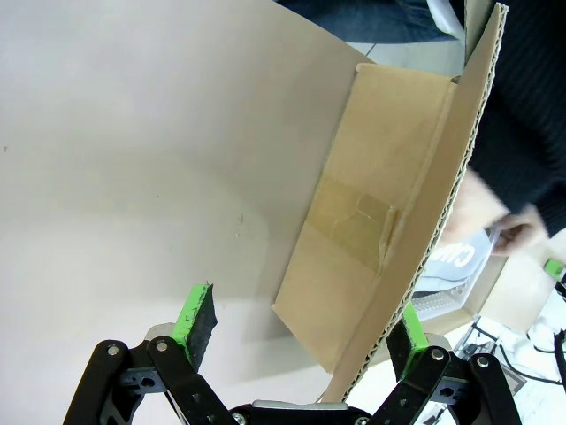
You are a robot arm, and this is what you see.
If I drew a straight line from the box @ (371, 177) to the spot at (128, 51), how long would it be?
1) 0.402 metres
2) 0.194 metres
-> 2
If I drew a straight line from the spot at (317, 224) to the spot at (65, 238), how long would it be?
1) 0.208 metres
2) 0.304 metres
-> 1
If I drew a straight line from the spot at (177, 291) to the spot at (112, 172), how long would it be?
1) 0.118 metres
2) 0.070 metres
-> 1
If I drew a straight line from the spot at (6, 262) to the spot at (409, 147), how long would it be?
1) 0.306 metres
2) 0.535 metres
-> 1
What is the distance between the camera and the box @ (371, 177)?
1) 0.235 metres
2) 0.157 metres
-> 1
Quick one: depth of the spot at (177, 291)?
1) 0.168 metres
2) 0.262 metres
-> 2
